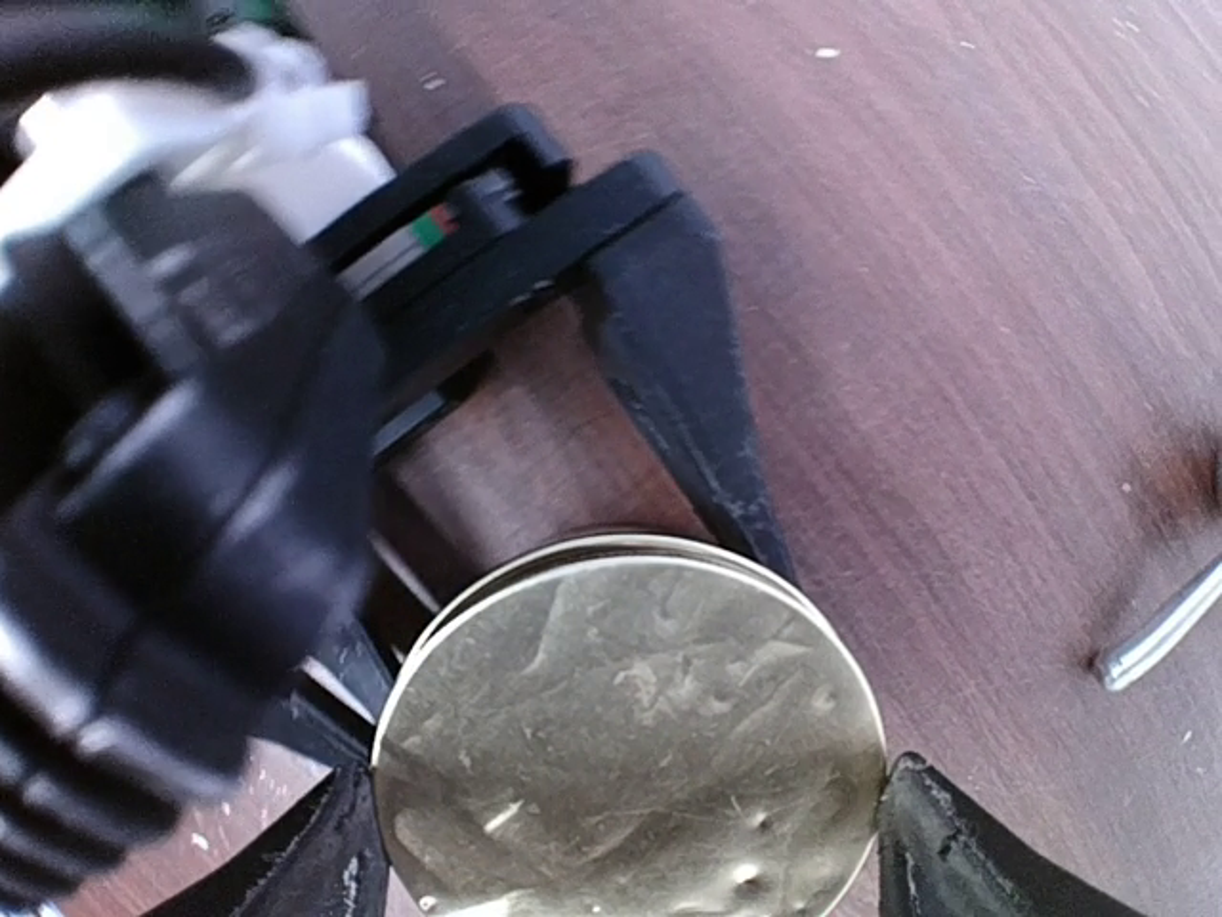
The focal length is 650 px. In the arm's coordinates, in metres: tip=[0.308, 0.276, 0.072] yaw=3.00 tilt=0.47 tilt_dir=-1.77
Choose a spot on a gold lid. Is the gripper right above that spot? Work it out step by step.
Gold lid: at (631, 730)
Going straight down, the gripper lands at: (631, 801)
Error right in the image: about 0.000 m
Error up in the image: about 0.013 m
Image right, in the arm's axes = (cos(yaw), sin(yaw)) = (cos(3.00), sin(3.00)) = (-0.990, 0.141)
Image up, in the arm's axes = (-sin(yaw), cos(yaw)) = (-0.141, -0.990)
Move = error right * image right + error up * image up = 0.000 * (-0.990, 0.141) + 0.013 * (-0.141, -0.990) = (-0.002, -0.013) m
Target = tip + move = (0.308, 0.276) + (-0.002, -0.013) = (0.306, 0.263) m
Length of the move = sqrt((-0.002)^2 + (-0.013)^2) = 0.013 m
Lined up (within 0.02 m)? 0.013 < 0.02, so yes
